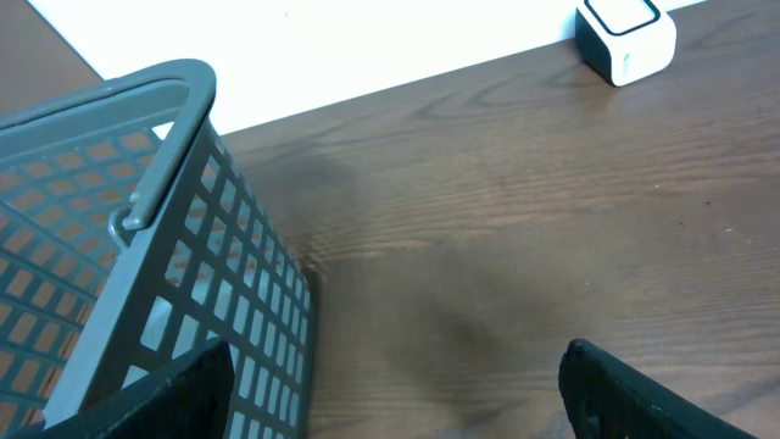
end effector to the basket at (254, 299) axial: 6.9 in
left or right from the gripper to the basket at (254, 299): left
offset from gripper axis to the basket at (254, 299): 4.2 in to the left / 4.6 in down
